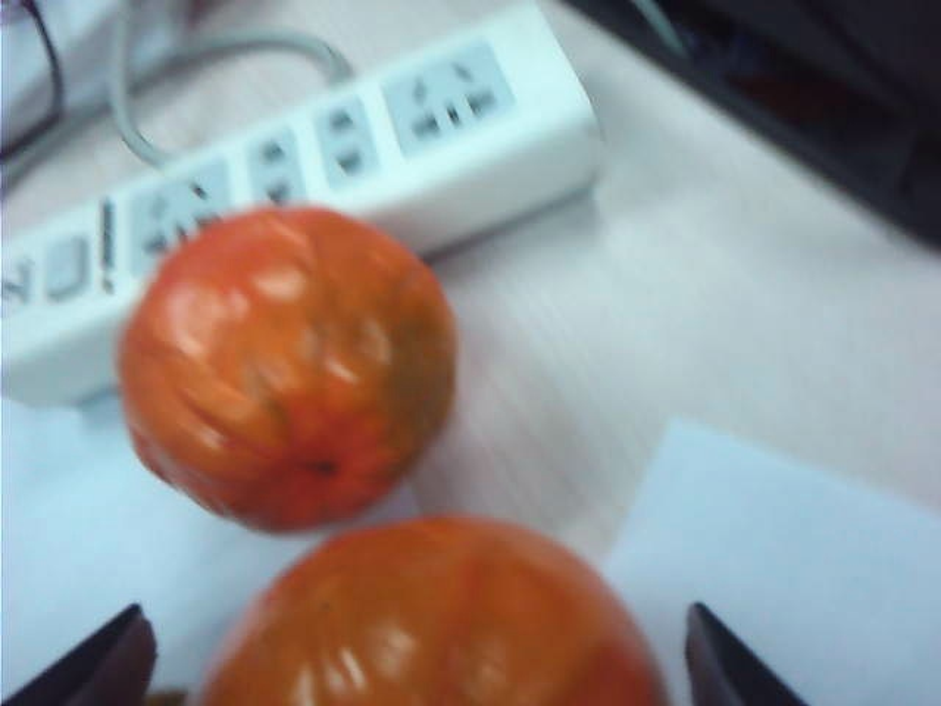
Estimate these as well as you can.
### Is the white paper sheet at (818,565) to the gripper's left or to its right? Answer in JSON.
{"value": "right"}

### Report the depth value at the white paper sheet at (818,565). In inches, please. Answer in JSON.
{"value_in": 5.7}

